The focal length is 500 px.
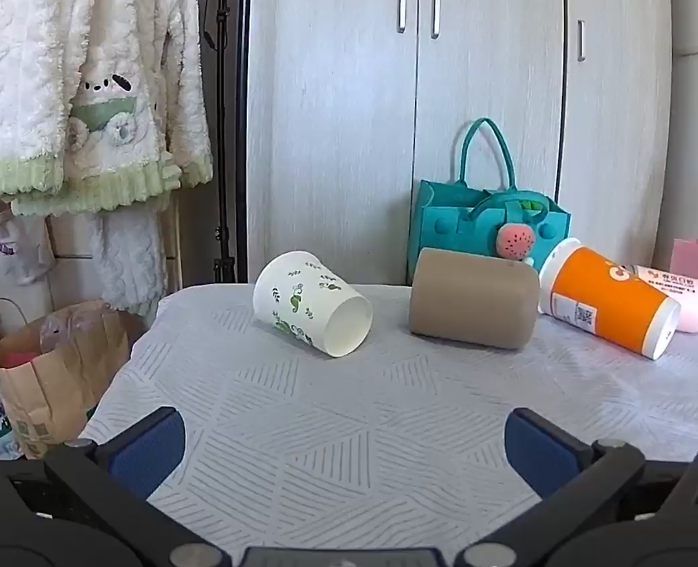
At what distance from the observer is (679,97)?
104.1 cm

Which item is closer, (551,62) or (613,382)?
(613,382)

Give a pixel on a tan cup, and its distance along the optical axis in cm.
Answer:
(473,299), 39.3 cm

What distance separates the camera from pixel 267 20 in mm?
890

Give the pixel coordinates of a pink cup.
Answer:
[681,291]

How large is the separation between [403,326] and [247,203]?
63.8 cm

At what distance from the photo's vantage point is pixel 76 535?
5.7 centimetres

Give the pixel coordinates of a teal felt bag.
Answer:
(487, 217)

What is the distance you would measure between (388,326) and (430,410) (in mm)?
133

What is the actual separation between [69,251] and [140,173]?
1.990ft

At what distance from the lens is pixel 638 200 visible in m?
1.122

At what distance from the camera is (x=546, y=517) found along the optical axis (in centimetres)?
6.5

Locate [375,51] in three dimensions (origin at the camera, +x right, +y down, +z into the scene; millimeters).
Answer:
(54, -469, 936)

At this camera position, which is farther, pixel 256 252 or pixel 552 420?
pixel 256 252

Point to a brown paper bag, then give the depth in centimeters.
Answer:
(58, 371), 82.2 centimeters

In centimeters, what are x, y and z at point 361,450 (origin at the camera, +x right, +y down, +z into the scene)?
(0.8, 9.7, 28.0)

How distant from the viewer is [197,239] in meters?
1.218

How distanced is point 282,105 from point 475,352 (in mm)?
723

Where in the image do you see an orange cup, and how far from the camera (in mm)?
(607, 301), 417 mm

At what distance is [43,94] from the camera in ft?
1.597

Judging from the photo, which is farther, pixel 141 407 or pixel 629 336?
pixel 629 336

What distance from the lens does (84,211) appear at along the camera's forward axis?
633 millimetres

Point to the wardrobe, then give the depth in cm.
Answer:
[433,83], 97.0 cm
